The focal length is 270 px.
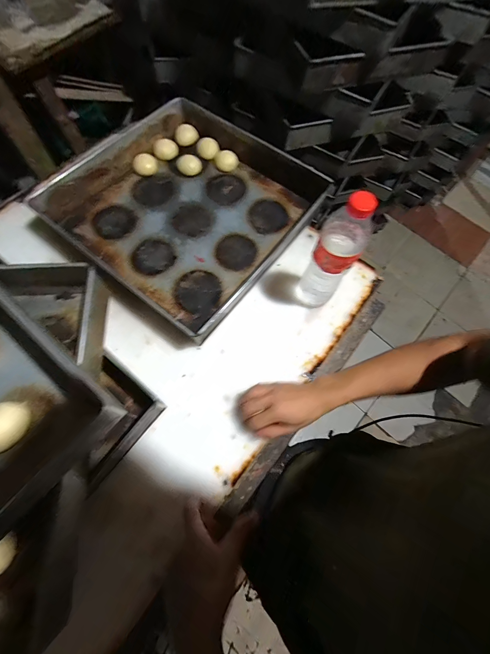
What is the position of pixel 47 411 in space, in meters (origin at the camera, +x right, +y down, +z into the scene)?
(-0.217, 0.092, 0.298)

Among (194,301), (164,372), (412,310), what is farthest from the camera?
(412,310)

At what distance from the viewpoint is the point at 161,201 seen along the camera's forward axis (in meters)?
0.59

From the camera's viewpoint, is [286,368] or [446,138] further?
[446,138]

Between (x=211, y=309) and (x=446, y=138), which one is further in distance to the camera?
(x=446, y=138)

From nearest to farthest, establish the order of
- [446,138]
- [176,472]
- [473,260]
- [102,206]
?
1. [176,472]
2. [102,206]
3. [446,138]
4. [473,260]

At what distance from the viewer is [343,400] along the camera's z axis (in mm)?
409

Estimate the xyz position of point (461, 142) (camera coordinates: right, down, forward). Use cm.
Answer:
(102.4, -86.9, 128.4)

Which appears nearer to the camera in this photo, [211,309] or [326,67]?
[211,309]

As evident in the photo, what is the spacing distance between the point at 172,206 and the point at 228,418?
0.45m

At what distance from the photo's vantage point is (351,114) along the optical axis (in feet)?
2.39

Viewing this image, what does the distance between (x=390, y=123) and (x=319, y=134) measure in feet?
0.79

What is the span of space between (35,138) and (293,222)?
1.06 metres

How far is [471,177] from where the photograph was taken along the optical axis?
1.80 m

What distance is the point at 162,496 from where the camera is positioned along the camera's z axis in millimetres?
399

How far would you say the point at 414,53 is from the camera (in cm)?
62.8

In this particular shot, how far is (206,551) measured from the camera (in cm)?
29.0

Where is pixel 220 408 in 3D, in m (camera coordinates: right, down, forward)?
(-0.041, 0.135, 0.449)

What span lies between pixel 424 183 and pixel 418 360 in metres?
1.58

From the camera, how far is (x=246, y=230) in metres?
0.56

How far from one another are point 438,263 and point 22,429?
6.629ft

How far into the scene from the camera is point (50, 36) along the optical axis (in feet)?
2.82

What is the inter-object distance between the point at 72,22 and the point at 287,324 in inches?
47.77
